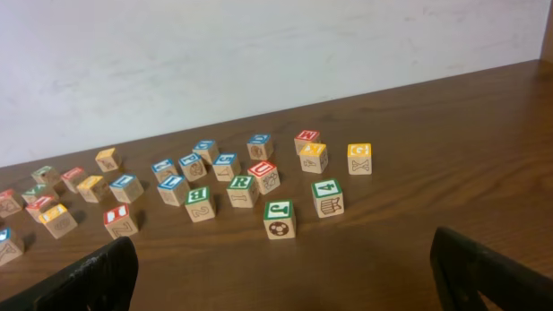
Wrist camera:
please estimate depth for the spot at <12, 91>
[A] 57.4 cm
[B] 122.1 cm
A
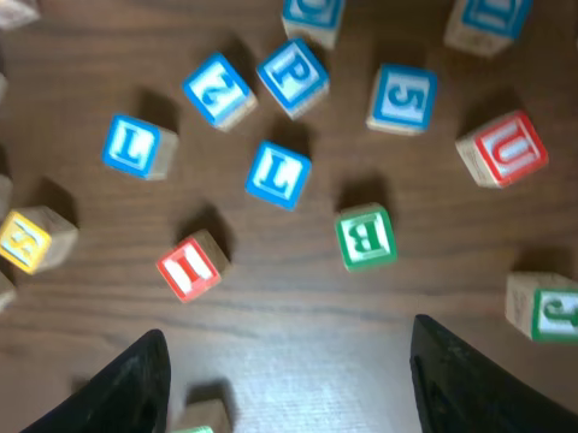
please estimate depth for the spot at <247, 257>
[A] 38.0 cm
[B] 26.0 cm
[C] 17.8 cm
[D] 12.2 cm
B
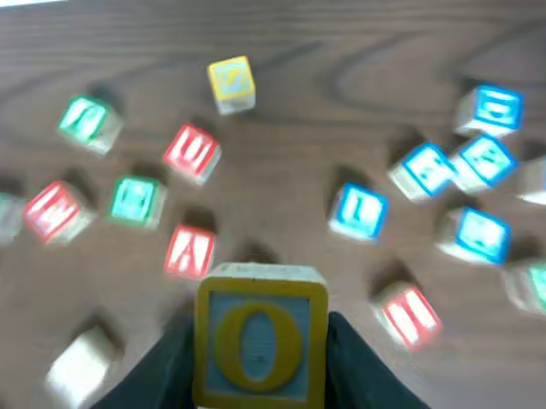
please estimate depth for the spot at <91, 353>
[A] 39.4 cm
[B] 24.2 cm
B
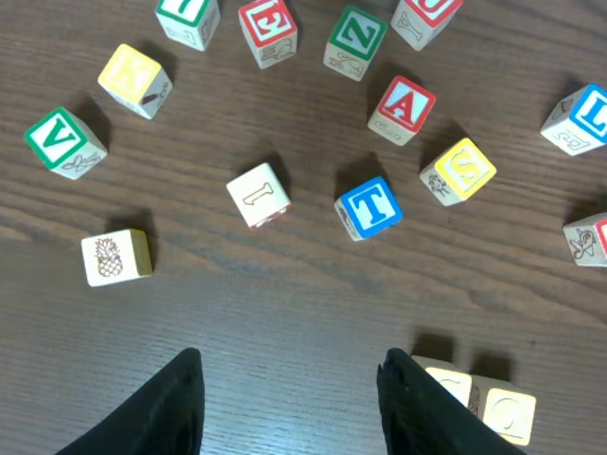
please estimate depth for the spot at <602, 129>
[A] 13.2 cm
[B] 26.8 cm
B
